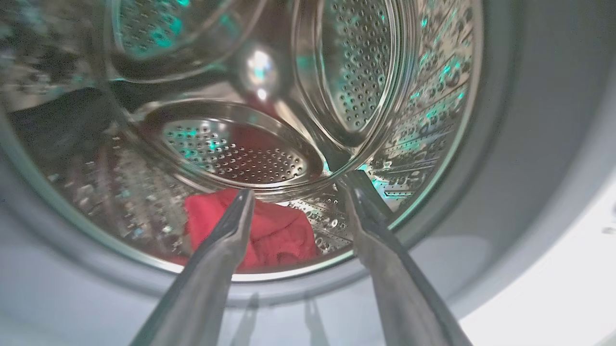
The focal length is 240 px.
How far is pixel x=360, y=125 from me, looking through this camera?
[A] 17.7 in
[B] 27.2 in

A

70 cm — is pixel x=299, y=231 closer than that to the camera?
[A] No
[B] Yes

B

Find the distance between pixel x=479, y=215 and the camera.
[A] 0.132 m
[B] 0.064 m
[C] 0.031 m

A

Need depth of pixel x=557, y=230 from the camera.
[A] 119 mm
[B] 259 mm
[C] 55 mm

A

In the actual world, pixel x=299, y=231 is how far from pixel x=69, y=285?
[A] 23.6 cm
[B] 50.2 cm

A

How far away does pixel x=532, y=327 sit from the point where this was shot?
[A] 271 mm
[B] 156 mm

B

